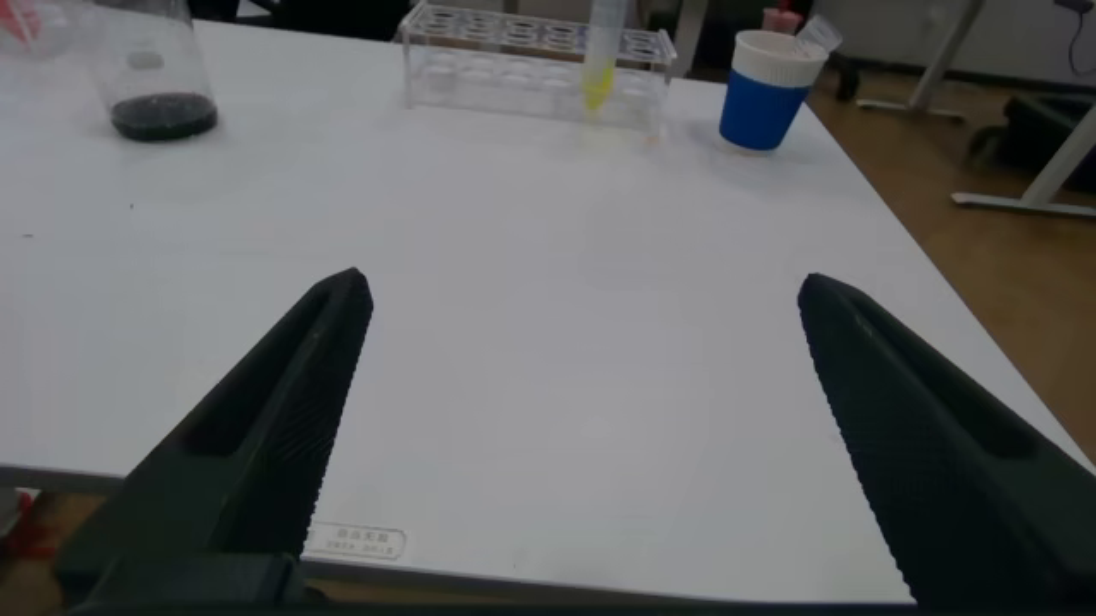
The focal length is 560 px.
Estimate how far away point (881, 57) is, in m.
3.21
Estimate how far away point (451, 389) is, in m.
0.28
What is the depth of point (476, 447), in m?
0.26
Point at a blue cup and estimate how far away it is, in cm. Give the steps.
Pixel: (774, 67)
Edge pixels: (761, 150), (784, 34)
Size in pixels = sqrt((784 - 761)^2 + (150 - 34)^2) = 118 px
Real size ≈ 10.2 cm
Distance = focal length * real size / size in pixels = 560 * 10.2 / 118 = 48.4 cm
